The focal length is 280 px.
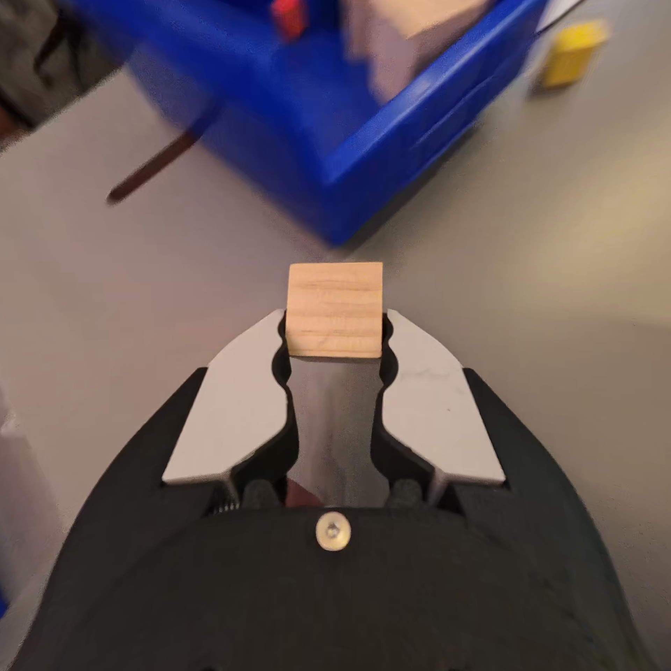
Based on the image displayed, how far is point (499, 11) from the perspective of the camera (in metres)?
0.16

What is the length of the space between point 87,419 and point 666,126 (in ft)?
1.57

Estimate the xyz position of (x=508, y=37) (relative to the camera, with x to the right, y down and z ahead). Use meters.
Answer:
(0.102, -0.175, 0.166)

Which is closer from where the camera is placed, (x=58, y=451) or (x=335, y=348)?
(x=335, y=348)

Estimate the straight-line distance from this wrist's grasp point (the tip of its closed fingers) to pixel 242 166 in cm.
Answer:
15.7

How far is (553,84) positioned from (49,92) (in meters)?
2.79

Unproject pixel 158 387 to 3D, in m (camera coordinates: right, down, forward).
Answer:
(-0.126, 0.037, 0.201)

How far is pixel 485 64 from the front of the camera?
0.17 metres

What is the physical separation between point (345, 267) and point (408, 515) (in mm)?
87

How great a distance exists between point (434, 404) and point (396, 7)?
0.24 m

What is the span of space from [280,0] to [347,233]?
0.23 metres

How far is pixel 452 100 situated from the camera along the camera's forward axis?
6.54 inches

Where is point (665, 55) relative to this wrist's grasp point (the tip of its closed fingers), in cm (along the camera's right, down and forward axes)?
(27.4, -22.2, 9.1)

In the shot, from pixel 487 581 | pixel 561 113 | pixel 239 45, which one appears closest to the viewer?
pixel 487 581

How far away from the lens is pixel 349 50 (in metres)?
0.24

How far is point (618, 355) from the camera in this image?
169 mm

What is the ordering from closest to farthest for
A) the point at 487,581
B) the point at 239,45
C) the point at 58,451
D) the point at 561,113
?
the point at 487,581 → the point at 239,45 → the point at 58,451 → the point at 561,113

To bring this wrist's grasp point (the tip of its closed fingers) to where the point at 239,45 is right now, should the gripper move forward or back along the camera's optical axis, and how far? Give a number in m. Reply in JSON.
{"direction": "back", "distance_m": 0.039}

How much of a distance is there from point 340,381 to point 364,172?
123 millimetres

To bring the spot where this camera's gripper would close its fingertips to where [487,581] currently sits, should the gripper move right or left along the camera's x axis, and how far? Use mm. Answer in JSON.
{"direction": "right", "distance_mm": 23}

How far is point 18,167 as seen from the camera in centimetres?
29.8

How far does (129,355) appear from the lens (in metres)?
0.21

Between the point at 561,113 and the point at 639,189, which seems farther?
the point at 561,113

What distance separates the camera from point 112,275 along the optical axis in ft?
0.78

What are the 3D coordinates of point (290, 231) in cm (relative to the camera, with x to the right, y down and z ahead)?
(-3.7, -8.4, 22.8)

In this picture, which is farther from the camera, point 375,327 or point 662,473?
point 662,473

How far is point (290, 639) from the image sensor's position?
0.04 m
